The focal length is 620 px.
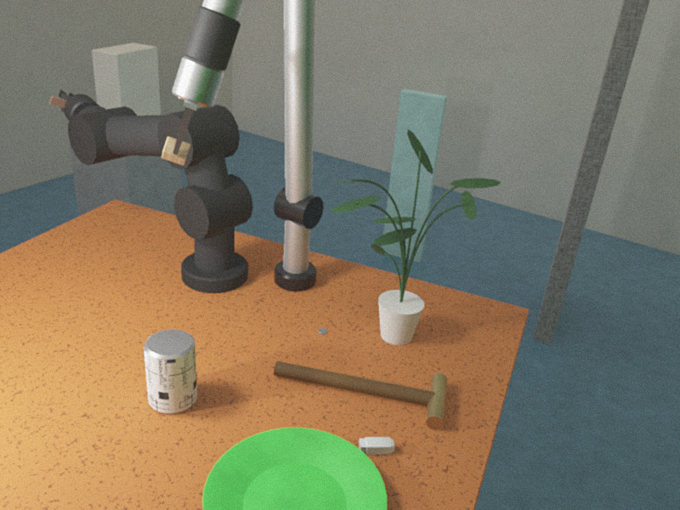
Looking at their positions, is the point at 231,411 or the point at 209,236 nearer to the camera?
the point at 231,411

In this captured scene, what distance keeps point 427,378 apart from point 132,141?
0.735 metres

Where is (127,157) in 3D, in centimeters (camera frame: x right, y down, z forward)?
(-93.7, -43.0, 273.0)

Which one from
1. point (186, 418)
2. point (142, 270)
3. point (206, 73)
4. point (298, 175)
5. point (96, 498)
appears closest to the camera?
point (96, 498)

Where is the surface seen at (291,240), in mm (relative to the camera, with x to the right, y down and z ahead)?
(-97, -30, 1251)

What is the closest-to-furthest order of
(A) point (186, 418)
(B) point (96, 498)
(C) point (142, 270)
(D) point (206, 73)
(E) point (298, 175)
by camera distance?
(B) point (96, 498) → (D) point (206, 73) → (A) point (186, 418) → (E) point (298, 175) → (C) point (142, 270)

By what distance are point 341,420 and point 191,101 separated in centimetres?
52.7

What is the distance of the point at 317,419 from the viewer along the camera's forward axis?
0.956 m

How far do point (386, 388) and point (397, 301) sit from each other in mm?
195

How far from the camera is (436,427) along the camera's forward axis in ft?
3.124

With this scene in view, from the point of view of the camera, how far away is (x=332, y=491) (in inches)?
32.66

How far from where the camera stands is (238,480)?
828 millimetres

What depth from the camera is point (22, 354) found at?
1.038 m

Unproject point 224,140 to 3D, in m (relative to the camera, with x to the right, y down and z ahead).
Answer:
(-0.220, -0.219, 1.183)

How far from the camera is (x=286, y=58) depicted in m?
1.078

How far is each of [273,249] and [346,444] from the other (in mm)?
655

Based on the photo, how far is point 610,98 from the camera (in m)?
2.317

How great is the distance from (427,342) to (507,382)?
162 millimetres

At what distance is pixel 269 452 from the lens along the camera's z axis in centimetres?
87.3

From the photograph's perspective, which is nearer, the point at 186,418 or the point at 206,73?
the point at 206,73

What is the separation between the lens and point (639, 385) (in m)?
2.609

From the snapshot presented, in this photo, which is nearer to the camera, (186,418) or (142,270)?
(186,418)

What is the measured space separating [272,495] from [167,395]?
0.739 ft
